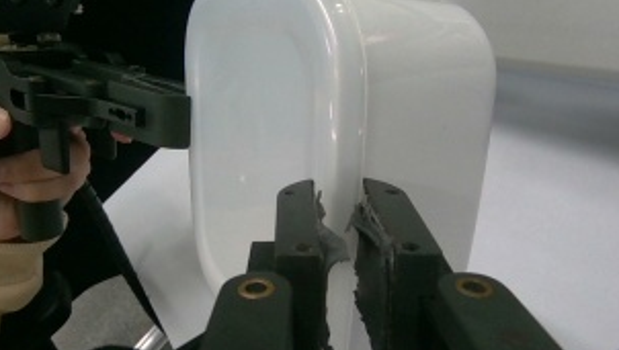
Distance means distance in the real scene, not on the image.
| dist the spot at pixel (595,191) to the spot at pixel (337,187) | 0.182 m |
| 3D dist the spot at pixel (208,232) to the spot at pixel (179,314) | 0.160 m |
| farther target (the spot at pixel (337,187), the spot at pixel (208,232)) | the spot at pixel (208,232) |
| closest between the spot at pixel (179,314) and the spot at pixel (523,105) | the spot at pixel (523,105) |
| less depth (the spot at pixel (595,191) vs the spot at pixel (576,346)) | the spot at pixel (576,346) |
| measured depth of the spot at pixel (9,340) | 0.386 m |
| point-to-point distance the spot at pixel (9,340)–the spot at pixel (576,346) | 0.438 m |
